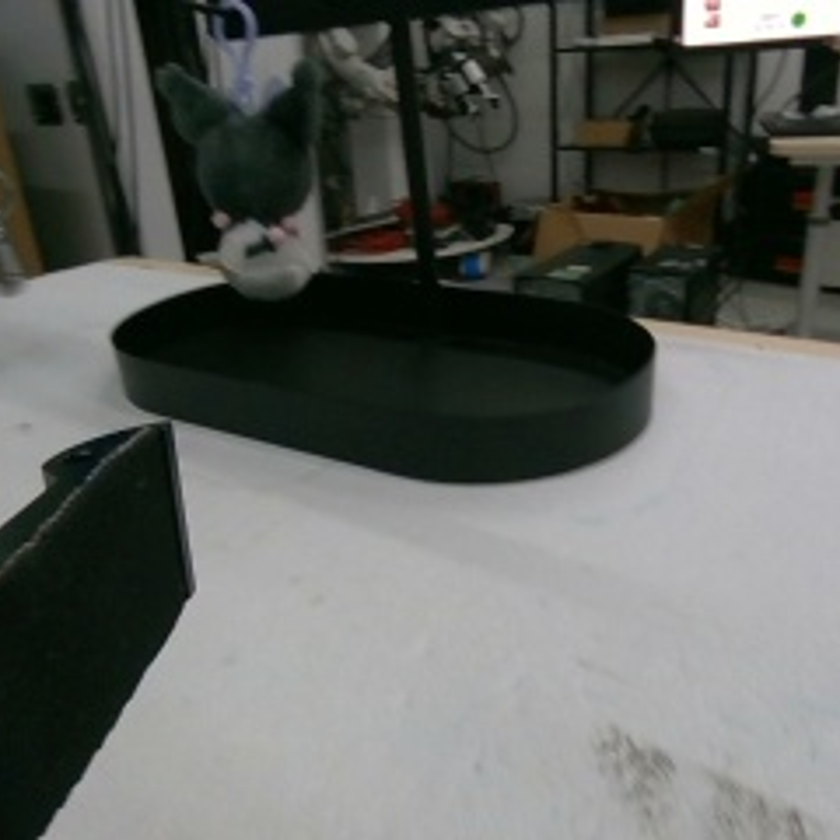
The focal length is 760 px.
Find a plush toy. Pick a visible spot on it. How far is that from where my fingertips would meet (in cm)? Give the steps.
Where the fingertips would meet: pixel (526, 462), depth ≈ 11.2 cm
Plush toy: pixel (250, 148), depth ≈ 40.5 cm
Ahead = object depth - fingertip depth = 40.5 - 11.2 = 29.3 cm
Right of the fingertips ≈ -12.4 cm
Down from the fingertips ≈ -15.1 cm
Straight-line distance = √(ahead² + right² + down²) = √(29.3² + (-12.4)² + (-15.1)²) = 35.2 cm
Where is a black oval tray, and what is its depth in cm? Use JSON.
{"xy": [435, 383], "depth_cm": 39.2}
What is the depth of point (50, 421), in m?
0.375
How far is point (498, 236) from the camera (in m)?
3.199
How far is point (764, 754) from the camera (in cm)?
17.7
